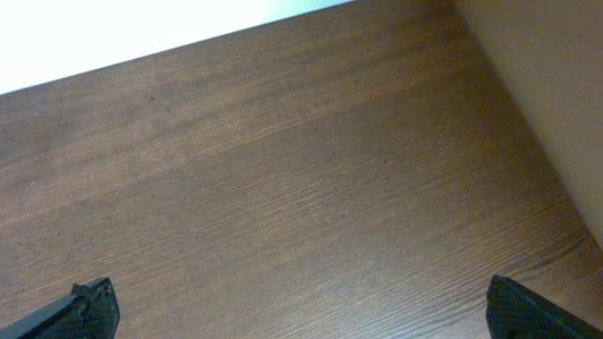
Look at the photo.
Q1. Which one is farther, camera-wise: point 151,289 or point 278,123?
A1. point 278,123

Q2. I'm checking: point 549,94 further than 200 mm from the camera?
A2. Yes

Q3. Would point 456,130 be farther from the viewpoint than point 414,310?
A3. Yes

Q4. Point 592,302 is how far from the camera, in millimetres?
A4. 437

